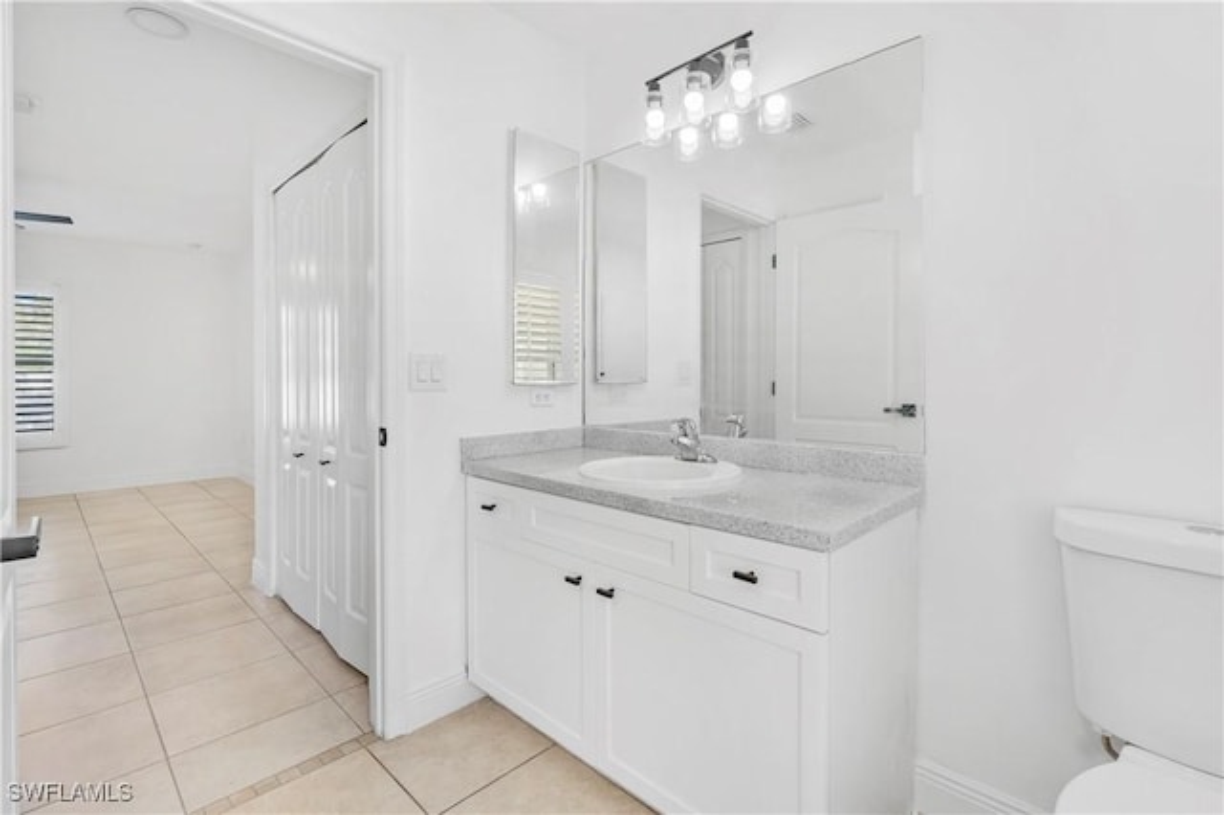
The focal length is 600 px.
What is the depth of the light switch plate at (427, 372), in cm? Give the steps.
Edges: (427, 354), (427, 391)
Physical size ≈ 11.9 cm
Size in the image = 391 - 354 = 37 px
Depth = focal length · physical size / size in the image = 600 · 11.9 / 37 = 193.0 cm
